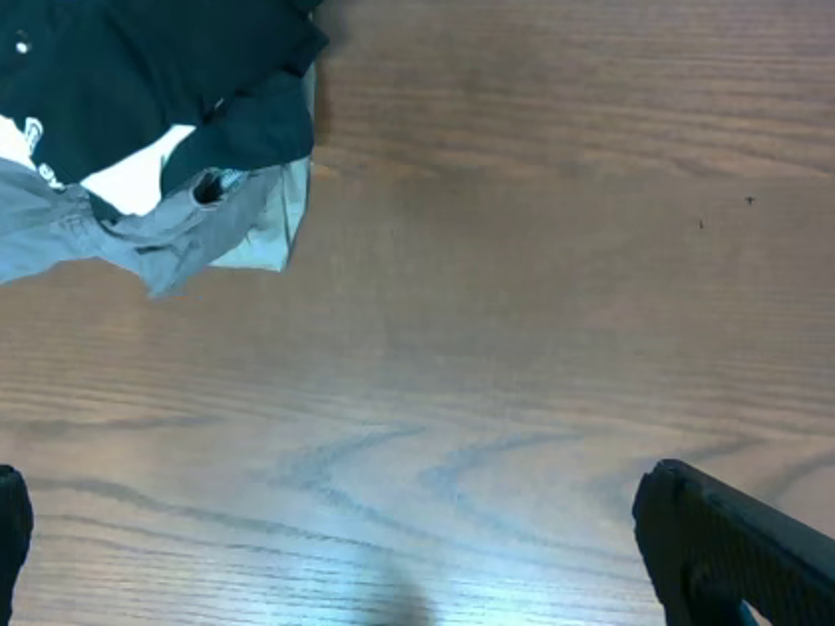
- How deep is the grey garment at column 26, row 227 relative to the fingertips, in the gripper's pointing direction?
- That'd be 33.1 cm.
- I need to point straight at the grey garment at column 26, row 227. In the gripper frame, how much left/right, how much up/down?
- The gripper should go 20.7 cm to the left and 9.4 cm down.
